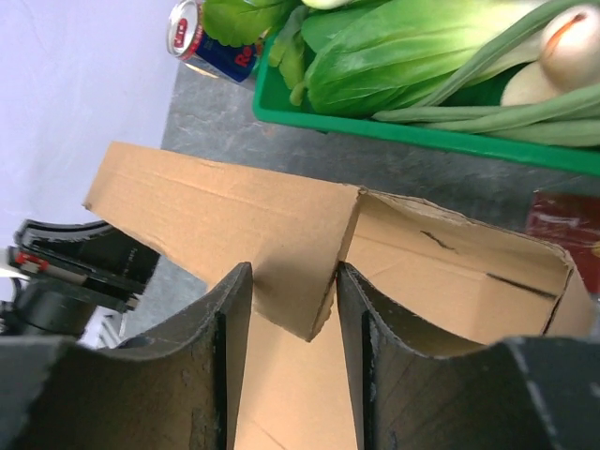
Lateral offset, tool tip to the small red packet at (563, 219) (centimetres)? Estimate: 17.7 centimetres right.
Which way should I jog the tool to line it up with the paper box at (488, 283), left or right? Going by the photo, right.
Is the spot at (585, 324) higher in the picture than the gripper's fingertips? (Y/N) N.
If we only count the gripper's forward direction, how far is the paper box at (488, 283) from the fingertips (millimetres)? About 54 millimetres, forward only.
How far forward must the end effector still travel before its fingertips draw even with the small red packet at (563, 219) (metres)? 0.071 metres along the approach axis.
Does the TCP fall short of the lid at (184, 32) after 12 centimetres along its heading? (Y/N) Y.
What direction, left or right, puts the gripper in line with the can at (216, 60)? Left, I think.
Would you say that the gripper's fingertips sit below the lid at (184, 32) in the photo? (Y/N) Y.
